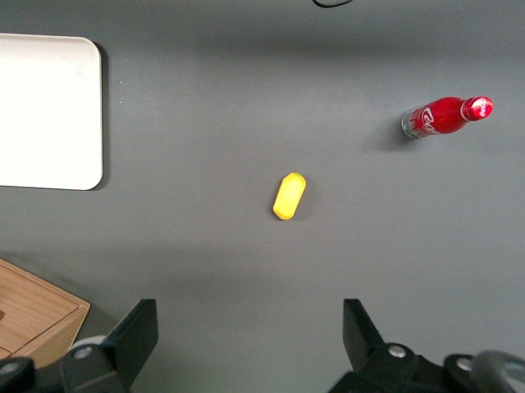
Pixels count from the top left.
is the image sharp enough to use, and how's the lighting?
It's reasonably sharp with soft, fairly even light and faint shadows around the objects.
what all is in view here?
A white rounded-corner tray or board, a red bottle, a small yellow object, part of a wooden box, a bit of black cable and black gripper parts on a gray surface.
What's the distance from the claw tips to the bottle near [443, 115]?
I estimate 0.407 metres.
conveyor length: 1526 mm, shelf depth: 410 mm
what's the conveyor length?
1526 mm
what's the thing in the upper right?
It's a small red bottle with white lettering and a red cap, lying on its side.
